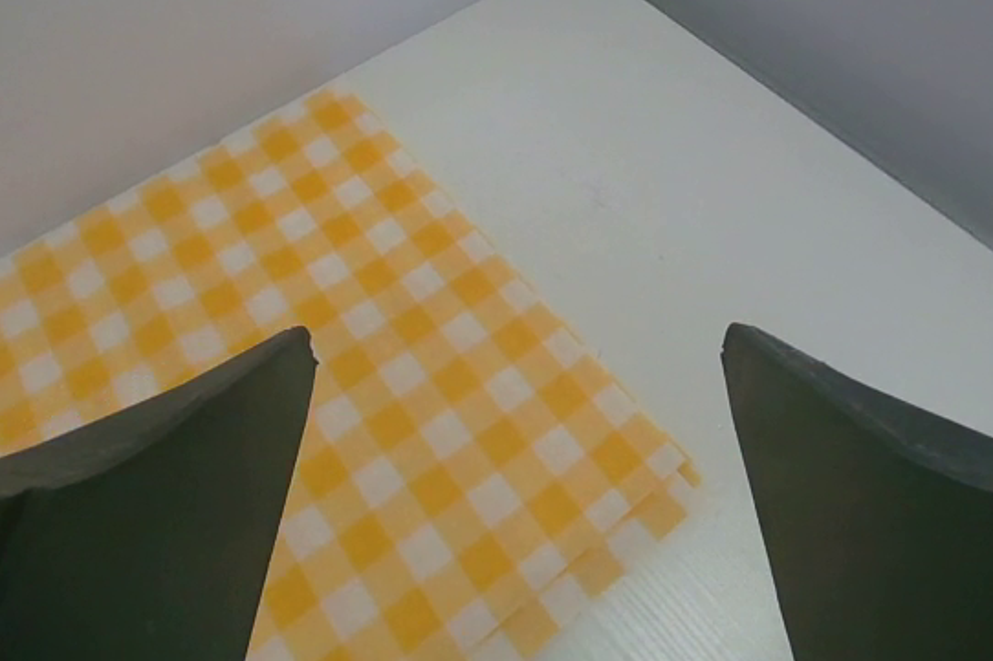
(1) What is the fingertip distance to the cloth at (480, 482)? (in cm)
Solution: 32
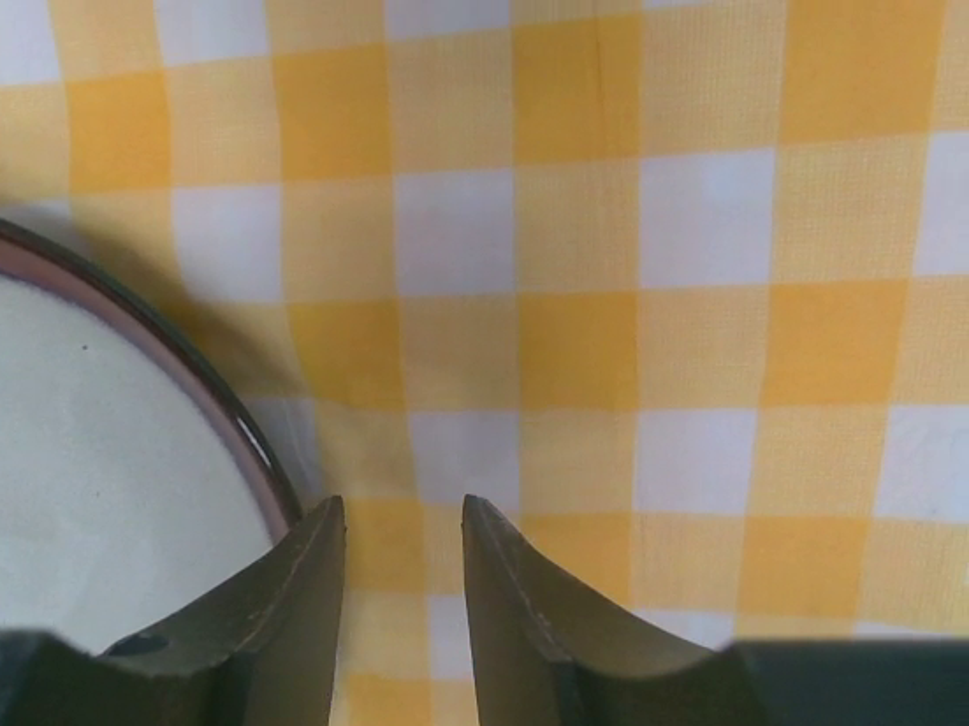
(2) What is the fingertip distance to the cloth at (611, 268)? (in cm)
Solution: 7
